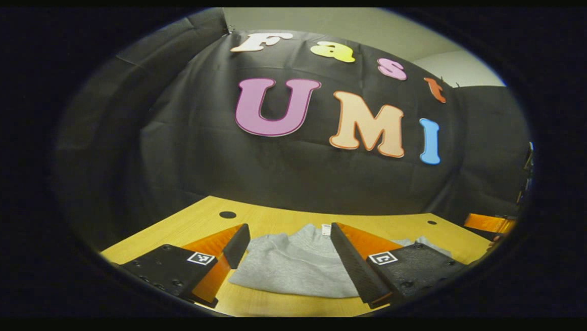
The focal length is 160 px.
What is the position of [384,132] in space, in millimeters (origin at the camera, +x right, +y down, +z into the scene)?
(397, -164, 610)

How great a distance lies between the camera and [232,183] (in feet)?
2.149

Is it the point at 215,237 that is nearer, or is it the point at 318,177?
the point at 215,237

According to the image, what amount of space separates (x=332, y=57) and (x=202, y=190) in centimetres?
94.9

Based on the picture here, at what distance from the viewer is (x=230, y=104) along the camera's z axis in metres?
0.605

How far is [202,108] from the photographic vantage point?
585 millimetres

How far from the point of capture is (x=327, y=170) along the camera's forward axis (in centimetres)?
64.5

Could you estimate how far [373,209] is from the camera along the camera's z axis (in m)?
0.634

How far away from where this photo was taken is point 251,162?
65.5 cm

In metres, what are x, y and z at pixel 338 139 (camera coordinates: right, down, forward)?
(0.181, -0.120, 0.628)

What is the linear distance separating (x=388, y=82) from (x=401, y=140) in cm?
35.4

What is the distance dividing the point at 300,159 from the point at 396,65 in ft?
2.783

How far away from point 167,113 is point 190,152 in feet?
0.830

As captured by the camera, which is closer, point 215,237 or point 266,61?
point 215,237

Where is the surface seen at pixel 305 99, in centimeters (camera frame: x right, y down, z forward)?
(5.1, -30.8, 61.8)

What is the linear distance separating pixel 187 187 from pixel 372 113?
909 millimetres

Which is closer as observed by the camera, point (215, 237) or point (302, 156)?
point (215, 237)

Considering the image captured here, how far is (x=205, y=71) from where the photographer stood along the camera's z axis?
558 millimetres

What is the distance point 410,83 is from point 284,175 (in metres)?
0.881

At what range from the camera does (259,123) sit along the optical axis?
0.619 meters

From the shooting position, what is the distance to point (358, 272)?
0.063 metres
